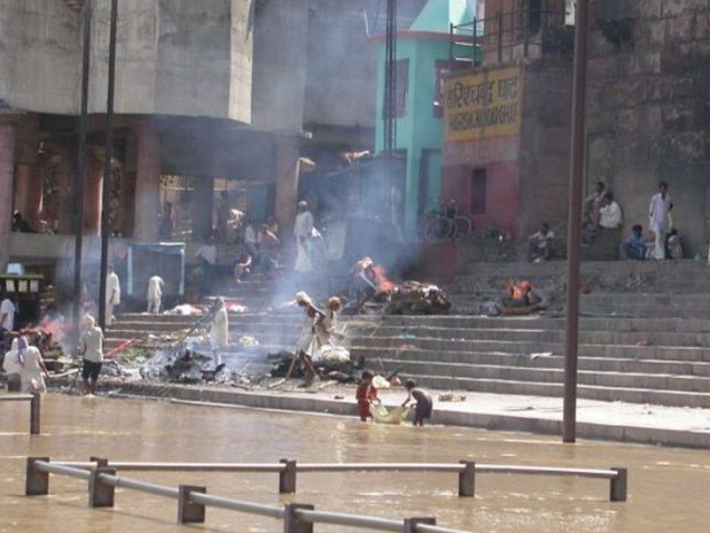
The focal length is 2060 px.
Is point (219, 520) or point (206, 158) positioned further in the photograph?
point (206, 158)

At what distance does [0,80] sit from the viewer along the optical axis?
149 feet

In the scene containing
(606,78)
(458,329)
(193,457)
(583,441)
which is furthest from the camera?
(606,78)

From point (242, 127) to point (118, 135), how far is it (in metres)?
4.46

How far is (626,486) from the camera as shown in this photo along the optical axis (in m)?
15.0

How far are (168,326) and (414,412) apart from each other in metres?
14.7

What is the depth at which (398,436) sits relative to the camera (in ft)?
68.6

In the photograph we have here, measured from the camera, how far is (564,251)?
35.5 m

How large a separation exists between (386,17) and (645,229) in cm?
1899

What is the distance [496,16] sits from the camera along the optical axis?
4004 centimetres

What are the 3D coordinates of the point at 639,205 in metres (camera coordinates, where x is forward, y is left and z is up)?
(34.43, -4.74, 1.01)

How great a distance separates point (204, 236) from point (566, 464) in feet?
119

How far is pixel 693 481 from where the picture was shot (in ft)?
53.6

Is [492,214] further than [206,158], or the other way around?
[206,158]

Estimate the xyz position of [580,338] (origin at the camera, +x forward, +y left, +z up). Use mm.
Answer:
(27080, -2953, -943)

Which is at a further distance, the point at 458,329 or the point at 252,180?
the point at 252,180

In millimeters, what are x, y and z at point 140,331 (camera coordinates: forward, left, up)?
(37479, 3890, -1185)

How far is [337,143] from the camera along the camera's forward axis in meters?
54.9

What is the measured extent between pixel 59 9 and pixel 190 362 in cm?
1693

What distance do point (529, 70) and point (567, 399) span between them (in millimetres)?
19265

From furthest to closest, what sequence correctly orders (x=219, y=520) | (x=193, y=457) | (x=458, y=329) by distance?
(x=458, y=329) > (x=193, y=457) > (x=219, y=520)

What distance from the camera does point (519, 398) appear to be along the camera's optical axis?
25.1 meters

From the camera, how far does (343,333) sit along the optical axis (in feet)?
101
